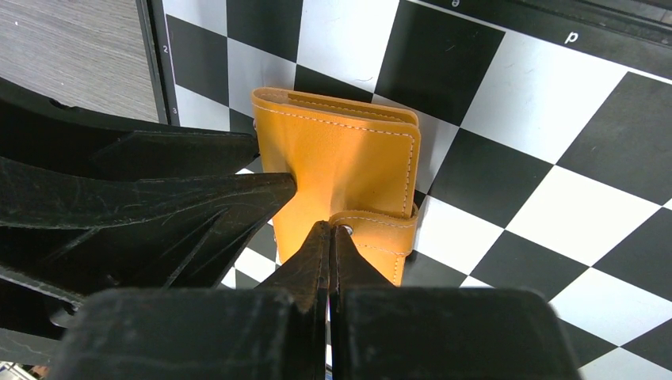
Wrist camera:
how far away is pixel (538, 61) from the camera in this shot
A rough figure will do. Estimated at 11 centimetres.
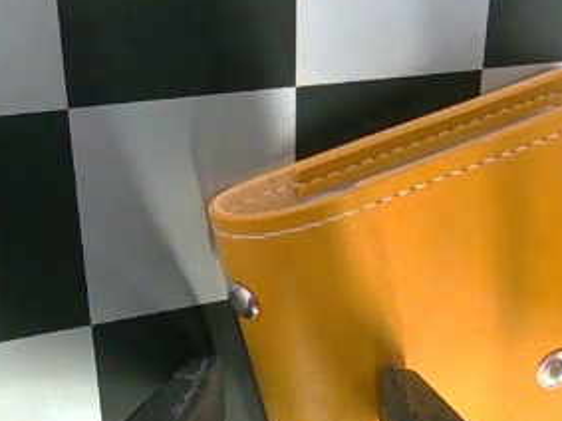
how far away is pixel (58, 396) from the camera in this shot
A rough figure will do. Estimated at 14 centimetres.
